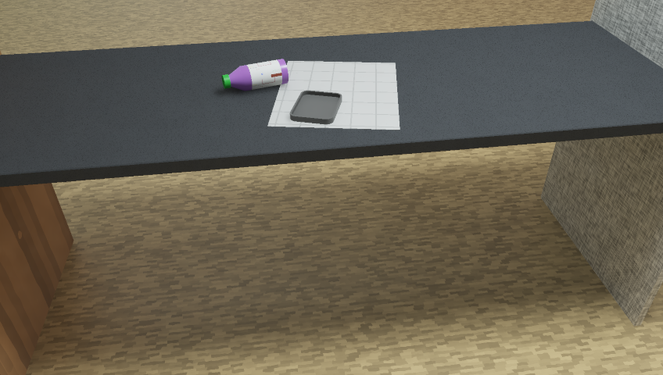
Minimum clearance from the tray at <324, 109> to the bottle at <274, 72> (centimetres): 6
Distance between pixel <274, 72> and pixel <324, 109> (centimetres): 16
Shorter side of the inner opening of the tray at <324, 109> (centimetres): 9
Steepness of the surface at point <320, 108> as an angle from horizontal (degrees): 0
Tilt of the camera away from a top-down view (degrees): 53
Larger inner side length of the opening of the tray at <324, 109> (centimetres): 11
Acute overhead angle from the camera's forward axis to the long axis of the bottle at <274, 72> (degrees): 68
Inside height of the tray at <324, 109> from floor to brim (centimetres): 1
